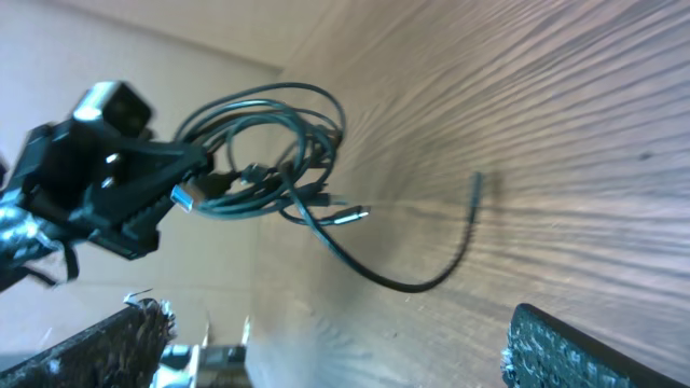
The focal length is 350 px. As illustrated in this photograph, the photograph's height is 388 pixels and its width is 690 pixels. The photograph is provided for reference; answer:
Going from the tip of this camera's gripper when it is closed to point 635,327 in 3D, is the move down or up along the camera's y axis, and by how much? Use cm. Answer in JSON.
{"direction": "down", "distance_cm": 2.9}

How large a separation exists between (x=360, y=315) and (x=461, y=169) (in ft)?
0.695

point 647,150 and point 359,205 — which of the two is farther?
point 359,205

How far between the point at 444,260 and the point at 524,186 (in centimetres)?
9.1

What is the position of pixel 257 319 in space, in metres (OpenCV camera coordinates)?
(-0.210, 0.313, 0.860)

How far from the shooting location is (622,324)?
6.68 inches

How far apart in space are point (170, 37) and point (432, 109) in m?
0.773

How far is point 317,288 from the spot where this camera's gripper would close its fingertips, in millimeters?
448

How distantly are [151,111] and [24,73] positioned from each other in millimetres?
720

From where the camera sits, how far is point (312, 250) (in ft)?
1.878

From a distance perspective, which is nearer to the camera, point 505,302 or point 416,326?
point 505,302

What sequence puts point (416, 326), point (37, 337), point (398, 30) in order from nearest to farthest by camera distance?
point (416, 326), point (398, 30), point (37, 337)

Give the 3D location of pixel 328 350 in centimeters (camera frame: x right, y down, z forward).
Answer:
(-1.9, 21.2, 46.7)

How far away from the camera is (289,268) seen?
2.203 feet

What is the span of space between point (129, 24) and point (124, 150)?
75.7cm

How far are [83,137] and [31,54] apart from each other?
0.779m

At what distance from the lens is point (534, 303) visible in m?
0.212

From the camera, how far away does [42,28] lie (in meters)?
0.768

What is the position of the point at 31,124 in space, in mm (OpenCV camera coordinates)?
(-685, -150, 765)

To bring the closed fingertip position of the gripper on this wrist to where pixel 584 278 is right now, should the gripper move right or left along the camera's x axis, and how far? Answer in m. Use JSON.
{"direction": "right", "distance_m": 0.132}

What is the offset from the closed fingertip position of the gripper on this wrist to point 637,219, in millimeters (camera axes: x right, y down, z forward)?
(145, -22, 75)

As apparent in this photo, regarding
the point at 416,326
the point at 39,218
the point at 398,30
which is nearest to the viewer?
the point at 39,218

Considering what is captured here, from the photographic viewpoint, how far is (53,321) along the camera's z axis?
779 millimetres

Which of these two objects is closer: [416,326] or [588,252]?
[588,252]

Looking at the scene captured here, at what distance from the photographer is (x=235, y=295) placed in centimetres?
93.5

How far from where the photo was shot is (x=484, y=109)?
26.9 cm

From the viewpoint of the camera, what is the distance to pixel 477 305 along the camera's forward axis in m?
0.251
